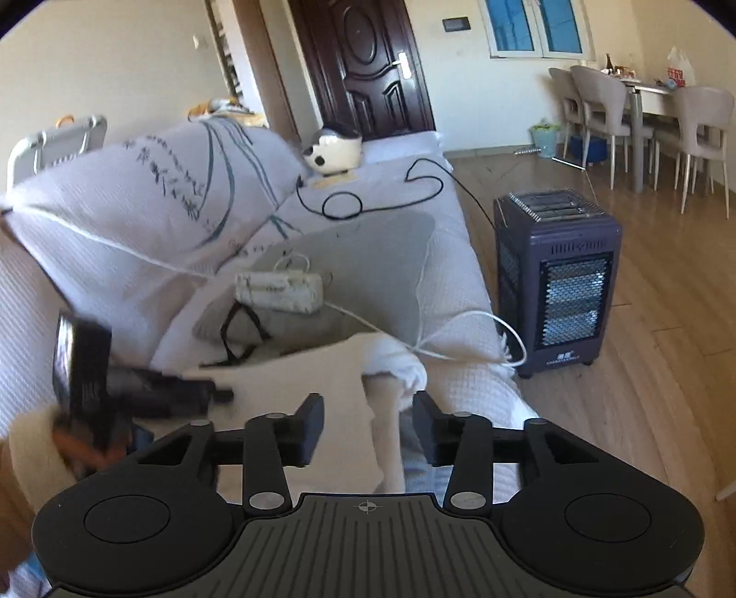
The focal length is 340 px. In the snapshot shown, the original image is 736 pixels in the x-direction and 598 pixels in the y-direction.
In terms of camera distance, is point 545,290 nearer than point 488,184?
Yes

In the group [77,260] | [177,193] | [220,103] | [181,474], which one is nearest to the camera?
[181,474]

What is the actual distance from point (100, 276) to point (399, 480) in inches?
26.03

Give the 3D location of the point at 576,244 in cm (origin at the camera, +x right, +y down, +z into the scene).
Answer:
(42.2, -14.8, 60.3)

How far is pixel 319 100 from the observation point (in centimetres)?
276.6

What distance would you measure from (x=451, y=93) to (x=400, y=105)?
0.499 metres

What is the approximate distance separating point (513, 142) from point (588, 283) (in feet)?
9.010

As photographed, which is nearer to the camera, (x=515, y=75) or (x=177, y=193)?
(x=177, y=193)

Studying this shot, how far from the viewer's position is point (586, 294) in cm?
67.0

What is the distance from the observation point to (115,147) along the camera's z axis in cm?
64.7

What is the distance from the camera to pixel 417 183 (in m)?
1.070

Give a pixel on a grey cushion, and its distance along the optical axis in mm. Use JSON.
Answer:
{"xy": [368, 276], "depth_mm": 492}

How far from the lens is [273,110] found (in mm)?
2127

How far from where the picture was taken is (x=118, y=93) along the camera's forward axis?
0.771m

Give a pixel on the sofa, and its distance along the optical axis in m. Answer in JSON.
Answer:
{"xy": [465, 322], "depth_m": 0.476}

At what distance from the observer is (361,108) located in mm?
2882

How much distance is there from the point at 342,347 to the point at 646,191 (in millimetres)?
2468

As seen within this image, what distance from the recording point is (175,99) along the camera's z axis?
108.0cm

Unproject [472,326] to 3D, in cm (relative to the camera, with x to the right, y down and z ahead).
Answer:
(14.6, 1.3, 47.4)
